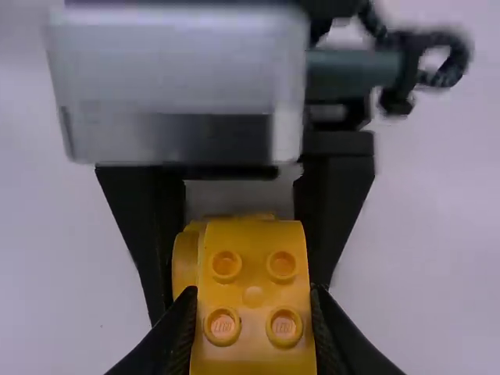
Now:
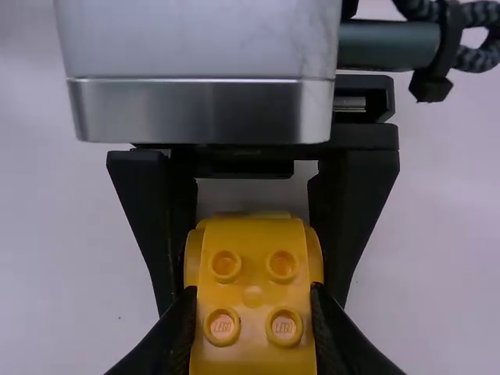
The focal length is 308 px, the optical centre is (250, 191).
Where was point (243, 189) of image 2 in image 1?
[230, 190]
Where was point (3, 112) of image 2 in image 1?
out of view
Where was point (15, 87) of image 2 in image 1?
[3, 93]
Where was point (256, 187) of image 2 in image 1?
[243, 188]
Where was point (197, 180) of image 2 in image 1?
[185, 181]
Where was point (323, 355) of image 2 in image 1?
on the gripper
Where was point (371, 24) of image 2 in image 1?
moved
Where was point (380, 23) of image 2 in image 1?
moved
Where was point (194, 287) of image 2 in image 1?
on the gripper
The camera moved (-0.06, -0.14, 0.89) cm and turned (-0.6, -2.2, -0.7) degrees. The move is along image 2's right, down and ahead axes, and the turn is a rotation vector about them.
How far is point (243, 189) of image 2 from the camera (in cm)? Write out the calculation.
Match in image 1: (230, 190)
Lens distortion: small
Without the rotation = (230, 190) rotated by (0.6, 2.2, 0.7) degrees = (242, 187)
Disparity in y = 187 − 189 = -2 px, too small to triangulate
Depth ≈ 17.7 cm
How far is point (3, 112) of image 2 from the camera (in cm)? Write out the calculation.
Match in image 1: out of view, so can't triangulate
Depth ≈ 20.7 cm
